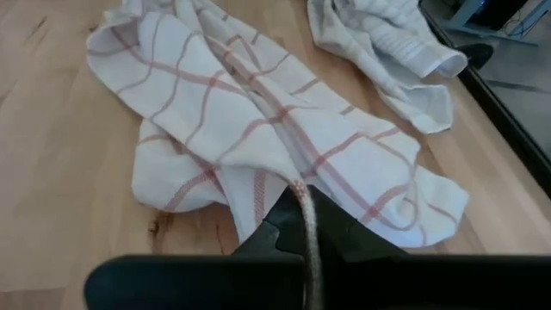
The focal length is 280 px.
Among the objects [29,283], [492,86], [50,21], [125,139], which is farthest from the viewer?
[492,86]

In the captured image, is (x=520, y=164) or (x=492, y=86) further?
(x=492, y=86)

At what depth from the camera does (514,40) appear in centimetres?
267.9

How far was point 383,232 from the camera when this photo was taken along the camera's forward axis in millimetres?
210

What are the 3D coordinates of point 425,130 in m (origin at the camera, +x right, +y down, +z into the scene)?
(0.179, -0.030, 0.331)

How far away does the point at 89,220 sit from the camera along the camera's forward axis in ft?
0.662

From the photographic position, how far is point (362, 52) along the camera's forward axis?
372mm

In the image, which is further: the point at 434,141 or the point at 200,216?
the point at 434,141

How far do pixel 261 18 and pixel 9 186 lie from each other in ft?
1.188

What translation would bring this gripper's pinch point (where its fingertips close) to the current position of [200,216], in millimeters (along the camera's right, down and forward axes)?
(-71, 30, 114)

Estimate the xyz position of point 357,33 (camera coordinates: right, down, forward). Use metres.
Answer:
(0.116, -0.173, 0.393)

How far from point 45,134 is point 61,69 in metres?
0.084

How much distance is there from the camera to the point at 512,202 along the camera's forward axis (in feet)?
1.047

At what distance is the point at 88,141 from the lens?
0.238 meters

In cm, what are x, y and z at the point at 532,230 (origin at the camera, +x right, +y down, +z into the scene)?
(28.0, 8.1, 30.1)

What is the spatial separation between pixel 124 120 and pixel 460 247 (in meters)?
0.341

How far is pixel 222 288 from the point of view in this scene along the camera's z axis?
0.113 ft

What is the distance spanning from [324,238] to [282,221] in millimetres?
12

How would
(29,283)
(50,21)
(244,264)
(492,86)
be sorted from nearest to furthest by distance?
1. (244,264)
2. (29,283)
3. (50,21)
4. (492,86)

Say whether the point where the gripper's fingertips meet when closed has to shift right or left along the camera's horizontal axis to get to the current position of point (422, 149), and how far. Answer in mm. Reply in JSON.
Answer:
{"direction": "right", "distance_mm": 166}

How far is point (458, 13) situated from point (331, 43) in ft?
9.090

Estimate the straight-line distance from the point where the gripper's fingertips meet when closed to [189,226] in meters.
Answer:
0.138

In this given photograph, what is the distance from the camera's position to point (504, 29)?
265.8 centimetres

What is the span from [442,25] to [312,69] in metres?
2.741

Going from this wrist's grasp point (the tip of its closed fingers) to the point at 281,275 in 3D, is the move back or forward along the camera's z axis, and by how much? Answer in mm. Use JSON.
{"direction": "back", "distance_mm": 75}

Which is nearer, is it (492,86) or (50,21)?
(50,21)

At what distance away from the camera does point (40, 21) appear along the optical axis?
30.9 cm
